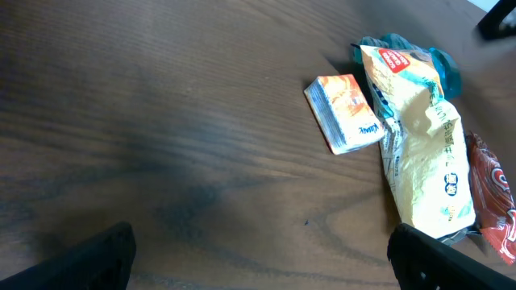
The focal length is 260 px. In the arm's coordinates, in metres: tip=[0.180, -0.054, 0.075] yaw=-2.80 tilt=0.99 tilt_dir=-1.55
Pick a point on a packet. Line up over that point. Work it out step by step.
Packet: pixel (351, 127)
Going straight down, the gripper lands at: (199, 253)
Error right in the image ≈ 0.119 m
Error up in the image ≈ 0.107 m
Image right, in the arm's axes = (cos(yaw), sin(yaw)) = (cos(-2.80), sin(-2.80)) = (-0.942, -0.335)
Image up, in the arm's axes = (-sin(yaw), cos(yaw)) = (0.335, -0.942)
Move = error right × image right + error up × image up = 0.119 × (-0.942, -0.335) + 0.107 × (0.335, -0.942) = (-0.076, -0.141) m
Target = tip + move = (0.180, -0.054) + (-0.076, -0.141) = (0.104, -0.195) m
Length of the move = √((-0.076)² + (-0.141)²) = 0.160 m
Already lined up (within 0.02 m)? 0.160 ≥ 0.02, so no
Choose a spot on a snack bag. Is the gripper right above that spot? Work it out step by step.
Snack bag: pixel (422, 144)
Going straight down, the gripper lands at: (199, 253)
Error right in the image ≈ 0.188 m
Error up in the image ≈ 0.098 m
Image right, in the arm's axes = (cos(yaw), sin(yaw)) = (cos(-2.80), sin(-2.80)) = (-0.942, -0.335)
Image up, in the arm's axes = (-sin(yaw), cos(yaw)) = (0.335, -0.942)
Move = error right × image right + error up × image up = 0.188 × (-0.942, -0.335) + 0.098 × (0.335, -0.942) = (-0.144, -0.155) m
Target = tip + move = (0.180, -0.054) + (-0.144, -0.155) = (0.036, -0.209) m
Length of the move = √((-0.144)² + (-0.155)²) = 0.212 m
Lined up (within 0.02 m)? 0.212 ≥ 0.02, so no
